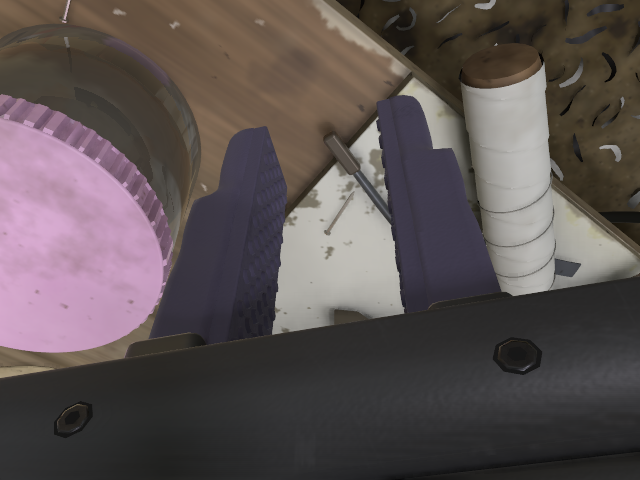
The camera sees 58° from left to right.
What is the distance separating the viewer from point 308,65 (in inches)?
11.19

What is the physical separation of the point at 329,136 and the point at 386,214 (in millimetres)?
58

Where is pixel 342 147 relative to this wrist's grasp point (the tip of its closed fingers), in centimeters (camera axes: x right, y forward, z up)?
(0.9, 14.5, 2.3)

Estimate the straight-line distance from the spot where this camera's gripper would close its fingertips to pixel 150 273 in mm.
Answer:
117

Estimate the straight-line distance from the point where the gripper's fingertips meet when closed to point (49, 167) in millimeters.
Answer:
112

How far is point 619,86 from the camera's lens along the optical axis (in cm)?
75.0

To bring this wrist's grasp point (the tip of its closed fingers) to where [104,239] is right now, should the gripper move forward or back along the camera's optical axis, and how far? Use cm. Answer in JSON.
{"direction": "forward", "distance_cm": 7.4}

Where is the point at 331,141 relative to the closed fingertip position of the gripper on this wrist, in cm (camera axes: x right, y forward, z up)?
(0.3, 14.3, 2.6)

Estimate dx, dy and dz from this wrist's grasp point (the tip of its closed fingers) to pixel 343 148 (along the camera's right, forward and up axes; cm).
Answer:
(1.0, 14.5, 2.3)

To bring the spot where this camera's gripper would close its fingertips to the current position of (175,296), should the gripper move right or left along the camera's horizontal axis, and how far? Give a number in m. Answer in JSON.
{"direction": "left", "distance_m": 0.028}

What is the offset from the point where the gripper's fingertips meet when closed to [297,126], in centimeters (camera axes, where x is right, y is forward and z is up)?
(-1.4, 15.4, 3.6)

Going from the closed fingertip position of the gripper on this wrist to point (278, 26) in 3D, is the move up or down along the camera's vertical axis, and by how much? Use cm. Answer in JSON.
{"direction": "up", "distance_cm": 7.7}

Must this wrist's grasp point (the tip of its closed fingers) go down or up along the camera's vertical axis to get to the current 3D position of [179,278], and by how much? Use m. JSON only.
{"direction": "down", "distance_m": 0.032}

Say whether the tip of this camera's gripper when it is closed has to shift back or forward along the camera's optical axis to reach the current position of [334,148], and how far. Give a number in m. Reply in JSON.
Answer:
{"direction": "forward", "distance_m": 0.145}

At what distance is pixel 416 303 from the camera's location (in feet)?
0.282

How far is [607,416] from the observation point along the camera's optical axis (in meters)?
0.052

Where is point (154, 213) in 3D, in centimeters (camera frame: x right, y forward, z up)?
(-6.5, 22.4, 1.0)

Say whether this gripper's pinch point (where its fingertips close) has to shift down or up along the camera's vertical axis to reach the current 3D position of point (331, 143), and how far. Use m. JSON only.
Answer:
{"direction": "up", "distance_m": 0.025}
